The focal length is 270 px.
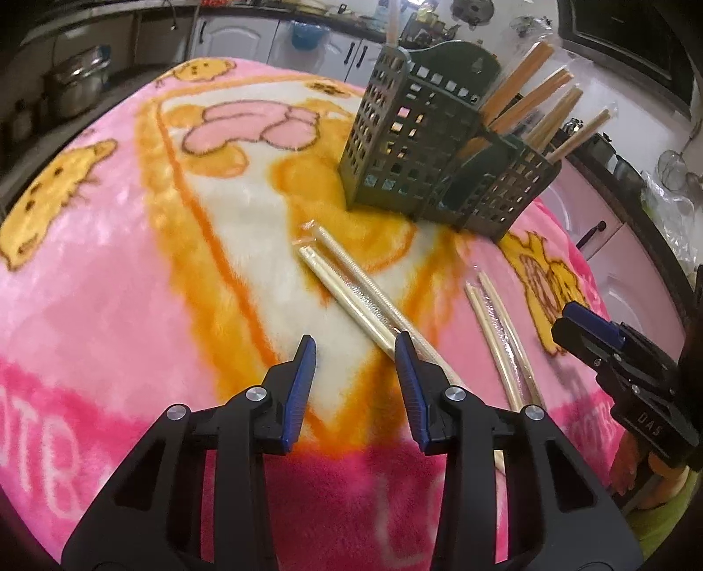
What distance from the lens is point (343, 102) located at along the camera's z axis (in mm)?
378

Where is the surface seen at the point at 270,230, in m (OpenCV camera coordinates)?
(-0.049, -0.030, 0.159)

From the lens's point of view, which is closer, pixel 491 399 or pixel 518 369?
pixel 491 399

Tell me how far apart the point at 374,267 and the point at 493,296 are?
10.3 centimetres

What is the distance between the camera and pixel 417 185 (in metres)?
0.193

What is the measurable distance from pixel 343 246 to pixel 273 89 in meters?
0.336

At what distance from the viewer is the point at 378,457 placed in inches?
4.01

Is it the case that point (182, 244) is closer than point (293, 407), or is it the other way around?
point (293, 407)

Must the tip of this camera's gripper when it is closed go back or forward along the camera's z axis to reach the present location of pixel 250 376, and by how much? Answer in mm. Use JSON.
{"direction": "back", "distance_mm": 24}

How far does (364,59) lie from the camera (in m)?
0.998

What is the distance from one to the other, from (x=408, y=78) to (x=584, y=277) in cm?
43.5

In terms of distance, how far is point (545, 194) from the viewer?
534mm

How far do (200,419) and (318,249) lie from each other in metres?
0.116

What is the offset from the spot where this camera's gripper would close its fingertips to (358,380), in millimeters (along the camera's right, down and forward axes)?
(4, 13, -8)

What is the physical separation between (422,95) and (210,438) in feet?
0.631

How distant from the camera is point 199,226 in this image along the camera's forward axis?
14.2 centimetres

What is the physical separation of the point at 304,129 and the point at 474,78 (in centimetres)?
18.5

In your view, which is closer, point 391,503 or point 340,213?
point 391,503

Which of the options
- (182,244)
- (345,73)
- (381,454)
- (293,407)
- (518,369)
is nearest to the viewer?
(293,407)

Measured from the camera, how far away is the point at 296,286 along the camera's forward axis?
0.142m

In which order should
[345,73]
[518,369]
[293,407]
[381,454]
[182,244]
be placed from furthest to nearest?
[345,73], [518,369], [182,244], [381,454], [293,407]

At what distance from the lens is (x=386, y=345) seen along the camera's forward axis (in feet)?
0.444

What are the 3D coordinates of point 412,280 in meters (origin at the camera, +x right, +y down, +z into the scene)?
(0.040, 0.000, 0.175)

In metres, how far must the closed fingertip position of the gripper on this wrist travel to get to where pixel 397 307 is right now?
0.041

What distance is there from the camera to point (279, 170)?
0.655 feet

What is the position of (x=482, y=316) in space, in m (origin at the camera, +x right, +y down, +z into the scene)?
(0.094, 0.026, 0.176)

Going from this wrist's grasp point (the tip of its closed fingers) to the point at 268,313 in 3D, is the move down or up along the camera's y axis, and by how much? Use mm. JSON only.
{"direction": "up", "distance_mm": 18}
